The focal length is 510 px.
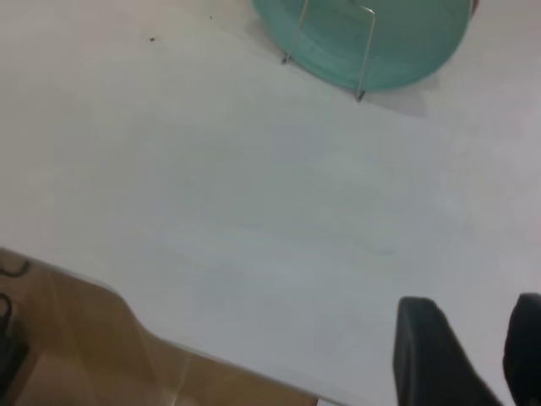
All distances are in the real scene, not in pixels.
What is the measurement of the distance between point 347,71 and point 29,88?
11.92 inches

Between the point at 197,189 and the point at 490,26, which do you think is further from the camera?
the point at 490,26

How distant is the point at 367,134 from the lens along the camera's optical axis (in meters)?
0.490

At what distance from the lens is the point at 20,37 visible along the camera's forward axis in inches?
19.84

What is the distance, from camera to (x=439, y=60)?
47.2cm

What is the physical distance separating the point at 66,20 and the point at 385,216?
36.6cm

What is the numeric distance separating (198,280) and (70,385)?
0.877 meters

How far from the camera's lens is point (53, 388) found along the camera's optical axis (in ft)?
3.733

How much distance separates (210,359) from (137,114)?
0.763 feet

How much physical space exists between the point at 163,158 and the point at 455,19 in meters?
0.282

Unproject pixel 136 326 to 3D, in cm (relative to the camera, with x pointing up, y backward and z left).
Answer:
(-9.4, -40.9, 10.2)

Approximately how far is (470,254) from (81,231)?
0.332 metres

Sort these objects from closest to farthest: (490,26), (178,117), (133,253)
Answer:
(133,253) < (178,117) < (490,26)

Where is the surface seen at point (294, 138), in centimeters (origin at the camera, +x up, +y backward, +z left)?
(6.5, -48.2, -2.7)

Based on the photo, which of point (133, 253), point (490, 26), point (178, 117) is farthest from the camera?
point (490, 26)

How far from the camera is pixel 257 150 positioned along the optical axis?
474 mm

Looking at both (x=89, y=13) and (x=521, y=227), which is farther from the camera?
(x=89, y=13)

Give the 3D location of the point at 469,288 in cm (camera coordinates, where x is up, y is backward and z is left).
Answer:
(-6.8, -43.6, -17.1)

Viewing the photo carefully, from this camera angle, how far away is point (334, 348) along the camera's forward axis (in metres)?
0.408

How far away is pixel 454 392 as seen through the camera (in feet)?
0.267

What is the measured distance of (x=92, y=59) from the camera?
0.500m

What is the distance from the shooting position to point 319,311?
1.373ft

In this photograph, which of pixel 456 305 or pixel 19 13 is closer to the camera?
pixel 456 305
